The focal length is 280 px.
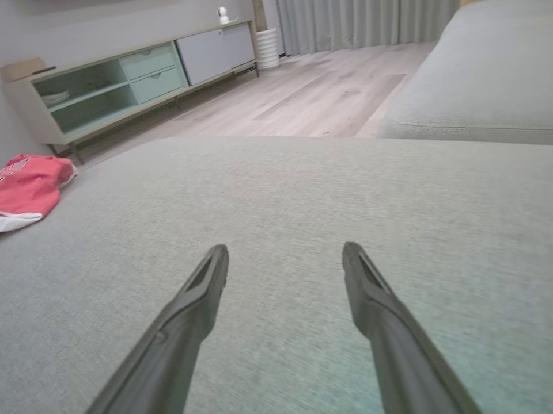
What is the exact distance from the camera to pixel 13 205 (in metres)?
0.352

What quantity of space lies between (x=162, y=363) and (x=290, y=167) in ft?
0.861

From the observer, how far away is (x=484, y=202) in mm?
195

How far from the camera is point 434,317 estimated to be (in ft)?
0.440

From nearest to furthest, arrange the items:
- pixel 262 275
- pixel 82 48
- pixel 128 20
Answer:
pixel 262 275 < pixel 82 48 < pixel 128 20

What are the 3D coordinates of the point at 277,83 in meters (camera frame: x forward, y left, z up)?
(2.548, -0.009, 1.070)

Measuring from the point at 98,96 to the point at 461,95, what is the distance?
208.0cm

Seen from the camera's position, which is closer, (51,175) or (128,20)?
(51,175)

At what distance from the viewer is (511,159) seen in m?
0.244

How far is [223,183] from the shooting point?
304mm

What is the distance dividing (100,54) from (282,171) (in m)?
2.264

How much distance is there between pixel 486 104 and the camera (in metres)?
0.434

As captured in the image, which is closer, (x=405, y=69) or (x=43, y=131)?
(x=43, y=131)

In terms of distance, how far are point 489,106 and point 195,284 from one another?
51.6 cm

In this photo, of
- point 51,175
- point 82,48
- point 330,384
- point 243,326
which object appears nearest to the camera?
point 330,384

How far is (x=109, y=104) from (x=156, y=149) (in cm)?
179.9

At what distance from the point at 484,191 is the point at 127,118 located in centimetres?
239.8

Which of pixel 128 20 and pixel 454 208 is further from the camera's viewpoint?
pixel 128 20

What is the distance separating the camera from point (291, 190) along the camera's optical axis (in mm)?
260

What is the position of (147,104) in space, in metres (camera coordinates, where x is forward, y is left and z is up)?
(2.002, 0.881, 0.698)

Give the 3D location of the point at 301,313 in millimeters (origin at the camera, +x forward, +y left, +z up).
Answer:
(153, -14, -59)

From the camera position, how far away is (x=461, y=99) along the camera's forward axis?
46.3 centimetres

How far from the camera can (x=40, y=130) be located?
65.92 inches
